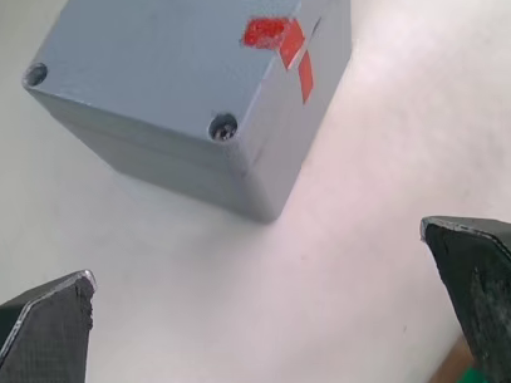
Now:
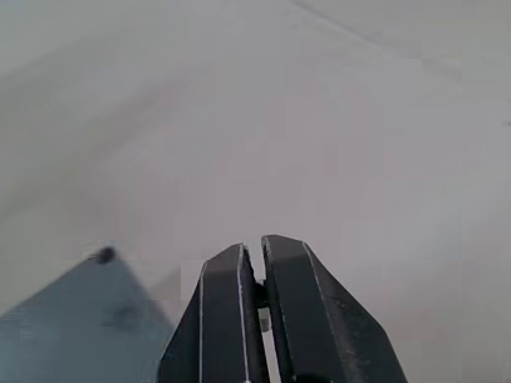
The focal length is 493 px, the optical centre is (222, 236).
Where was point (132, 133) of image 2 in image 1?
out of view
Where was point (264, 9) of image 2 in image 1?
out of view
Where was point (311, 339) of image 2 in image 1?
on the gripper
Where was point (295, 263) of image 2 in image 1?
on the gripper
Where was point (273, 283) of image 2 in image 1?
on the gripper
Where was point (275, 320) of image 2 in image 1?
on the gripper
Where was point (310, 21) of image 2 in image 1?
out of view
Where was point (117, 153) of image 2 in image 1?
out of view
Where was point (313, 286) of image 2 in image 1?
on the gripper
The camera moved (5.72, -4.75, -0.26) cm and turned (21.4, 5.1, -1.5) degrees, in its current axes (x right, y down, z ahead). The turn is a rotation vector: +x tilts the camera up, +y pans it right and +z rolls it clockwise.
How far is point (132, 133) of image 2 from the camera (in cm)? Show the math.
Same point in image 1: out of view, so can't triangulate
Depth ≈ 31.3 cm
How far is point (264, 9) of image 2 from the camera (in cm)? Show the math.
Same point in image 1: out of view, so can't triangulate
Depth ≈ 41.7 cm
